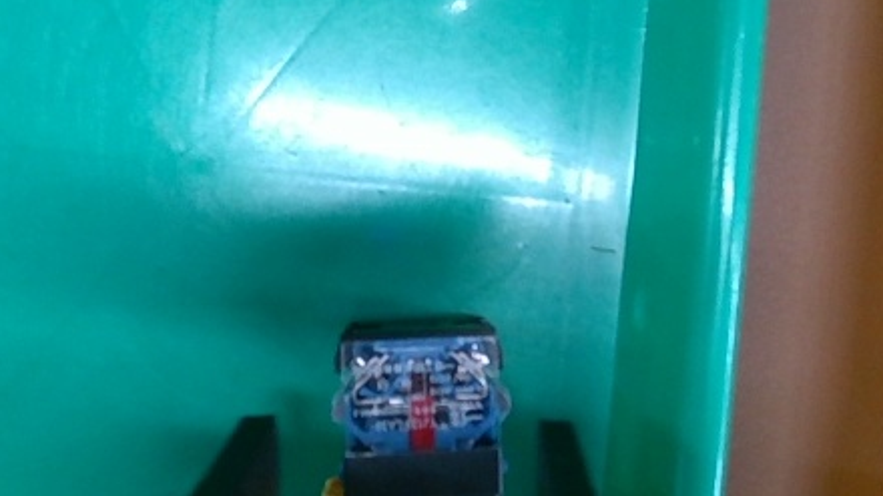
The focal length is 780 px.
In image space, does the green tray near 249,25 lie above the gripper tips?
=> yes
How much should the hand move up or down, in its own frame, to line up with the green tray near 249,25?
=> 3.7 inches up
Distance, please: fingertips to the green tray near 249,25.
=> 4.3 inches
